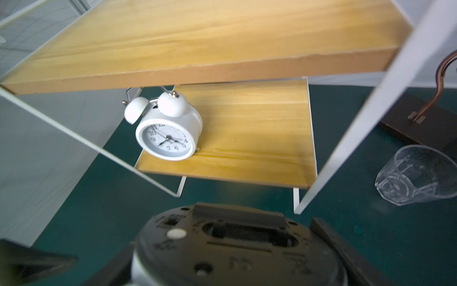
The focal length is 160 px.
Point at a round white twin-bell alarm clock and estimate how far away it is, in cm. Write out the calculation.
Location: (169, 129)
Edges: (153, 99), (185, 158)
Apparent span = √((185 − 153)² + (158 − 99)²) = 67 px
Real span ≈ 8.9 cm
Distance from the camera = focal length × real span ÷ apparent span = 160 × 8.9 ÷ 67 = 21.3 cm
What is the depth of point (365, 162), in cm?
37.2
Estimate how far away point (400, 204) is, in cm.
31.1
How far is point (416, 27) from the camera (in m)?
0.064
